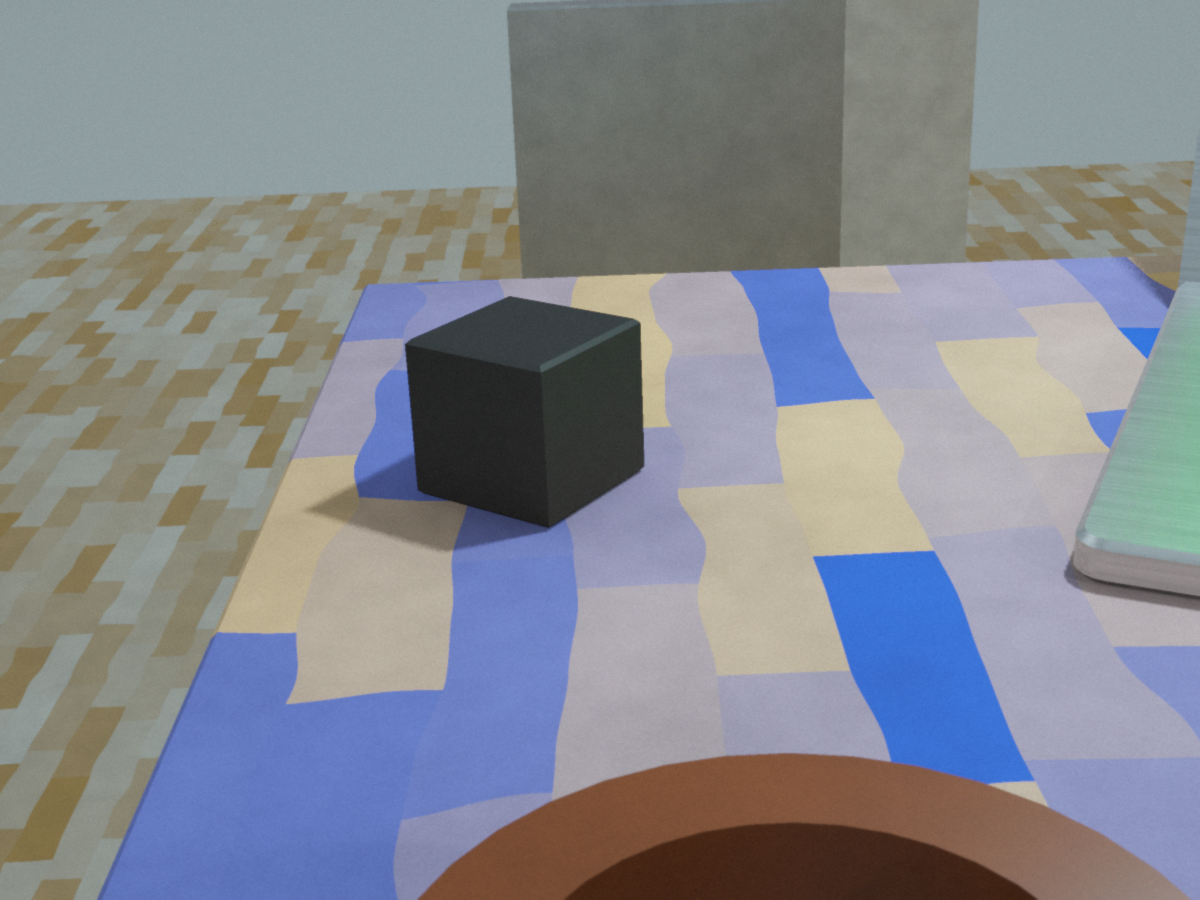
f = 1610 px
> Find the distance between the point at (385, 749) and the block seen at (526, 408).
0.11 meters
> which is deeper the point at (108, 402) or the block seen at (526, 408)
the point at (108, 402)
> Tell me the distance from the viewpoint to the point at (546, 776).
0.33 meters
> Please give distance of the point at (108, 402) from the point at (546, 776).
3.02 meters
> Estimate the distance from the camera to the point at (73, 347).
3.51 meters
> camera to the point at (825, 8) distance pls
2.19 meters
